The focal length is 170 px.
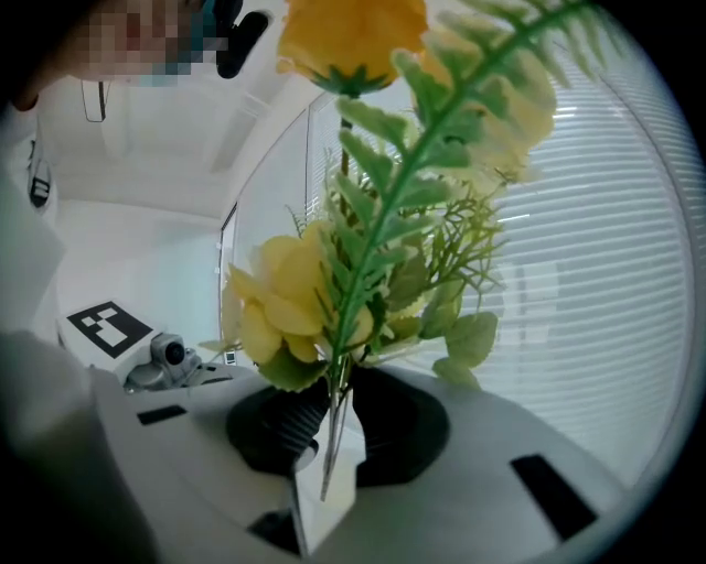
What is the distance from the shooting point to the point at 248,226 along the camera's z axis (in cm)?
106.6

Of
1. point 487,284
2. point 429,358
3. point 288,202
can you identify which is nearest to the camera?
point 487,284

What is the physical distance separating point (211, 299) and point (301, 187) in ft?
6.449

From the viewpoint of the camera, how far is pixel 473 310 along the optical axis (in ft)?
0.923

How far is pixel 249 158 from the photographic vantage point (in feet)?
4.258

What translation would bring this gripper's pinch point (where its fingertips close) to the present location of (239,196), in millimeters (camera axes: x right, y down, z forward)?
(-1070, -851, 1236)

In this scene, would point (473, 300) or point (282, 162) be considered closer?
point (473, 300)

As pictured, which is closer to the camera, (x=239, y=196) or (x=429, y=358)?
(x=429, y=358)

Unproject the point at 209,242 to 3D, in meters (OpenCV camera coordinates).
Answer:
(-1.863, -0.473, 1.772)

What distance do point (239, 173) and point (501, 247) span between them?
2.257m

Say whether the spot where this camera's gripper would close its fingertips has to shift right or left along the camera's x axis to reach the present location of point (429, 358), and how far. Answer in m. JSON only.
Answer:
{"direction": "right", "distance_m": 0.178}

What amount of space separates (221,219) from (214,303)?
1163mm

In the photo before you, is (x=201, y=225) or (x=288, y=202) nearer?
(x=288, y=202)

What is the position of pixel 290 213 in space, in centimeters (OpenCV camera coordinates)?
(-27.3, -29.7, 69.8)

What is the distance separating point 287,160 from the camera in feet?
2.593

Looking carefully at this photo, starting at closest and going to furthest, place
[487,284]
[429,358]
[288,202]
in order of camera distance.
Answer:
[487,284], [429,358], [288,202]

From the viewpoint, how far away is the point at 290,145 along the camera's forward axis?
79.1 cm

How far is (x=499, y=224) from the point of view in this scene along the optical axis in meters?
0.256

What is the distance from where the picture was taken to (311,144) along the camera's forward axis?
661 millimetres

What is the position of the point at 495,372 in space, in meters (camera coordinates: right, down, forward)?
(0.282, 0.184, 0.240)

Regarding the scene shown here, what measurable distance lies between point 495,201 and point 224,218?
253.6 centimetres

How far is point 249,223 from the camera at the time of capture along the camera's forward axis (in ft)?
3.459

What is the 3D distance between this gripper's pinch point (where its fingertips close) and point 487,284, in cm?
31.8

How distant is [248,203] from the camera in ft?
3.709

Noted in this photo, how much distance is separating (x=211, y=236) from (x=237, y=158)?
3.991 ft
